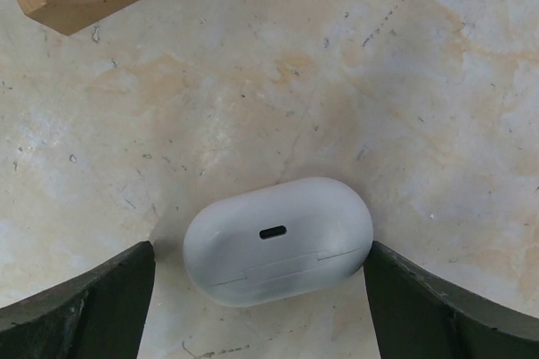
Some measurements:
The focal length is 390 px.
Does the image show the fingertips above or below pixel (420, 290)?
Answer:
above
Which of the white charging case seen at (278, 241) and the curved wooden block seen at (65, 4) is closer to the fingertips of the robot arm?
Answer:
white charging case
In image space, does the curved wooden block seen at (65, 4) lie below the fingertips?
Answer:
no
